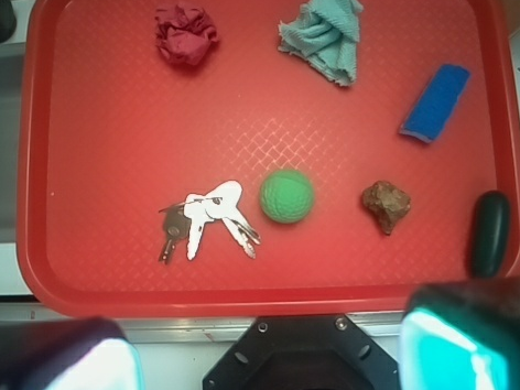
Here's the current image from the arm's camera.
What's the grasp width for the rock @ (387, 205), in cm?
I'd estimate 3.5 cm.

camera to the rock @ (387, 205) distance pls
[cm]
Roughly 27.5 cm.

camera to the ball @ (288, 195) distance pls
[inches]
About 10.2 in from the camera.

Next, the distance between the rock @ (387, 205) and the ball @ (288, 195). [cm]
My estimate is 7.8 cm.

